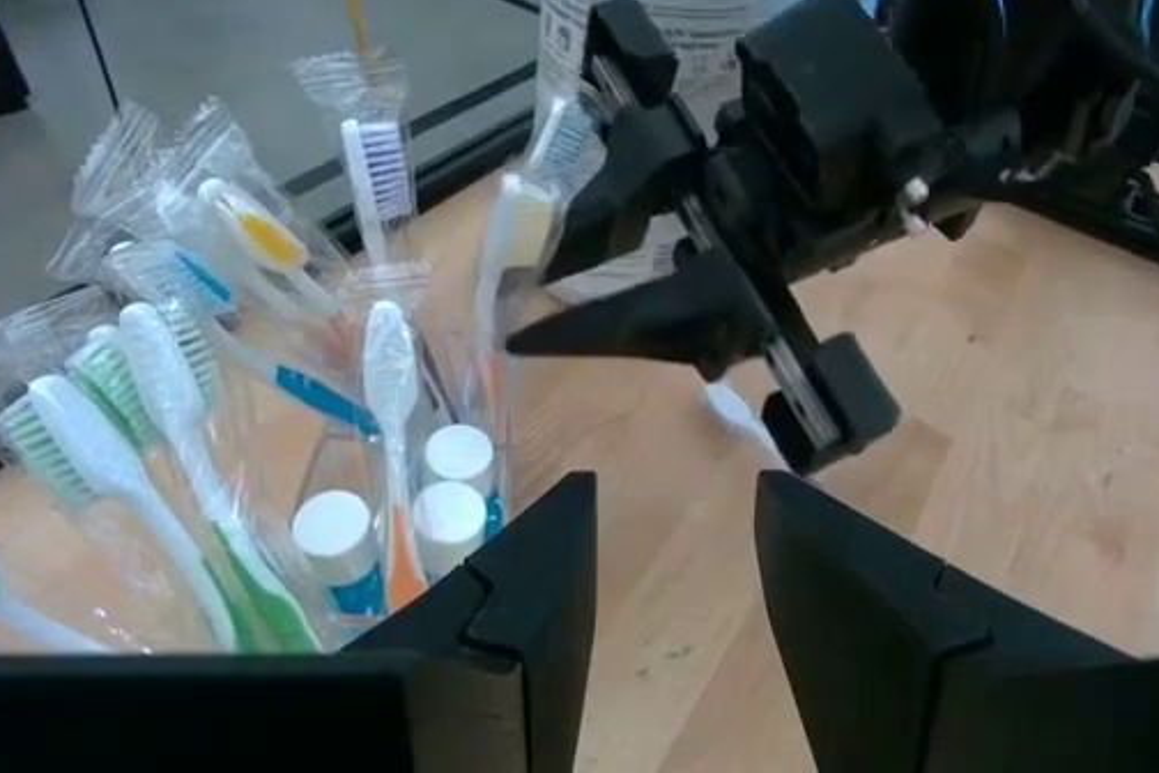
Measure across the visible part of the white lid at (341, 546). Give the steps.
True span: about 2.8 cm
Opposite edges: (316, 495), (357, 578)
Span in pixels = sqrt((357 - 316)^2 + (578 - 495)^2) = 93 px
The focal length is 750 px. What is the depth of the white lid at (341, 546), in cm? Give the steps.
Depth = focal length * true span / span in pixels = 750 * 2.8 / 93 = 22.6 cm
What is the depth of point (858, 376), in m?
0.223
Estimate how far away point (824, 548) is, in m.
0.079
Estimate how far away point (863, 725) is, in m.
0.072
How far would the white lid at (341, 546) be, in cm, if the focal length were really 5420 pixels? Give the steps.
Depth = focal length * true span / span in pixels = 5420 * 2.8 / 93 = 163.2 cm
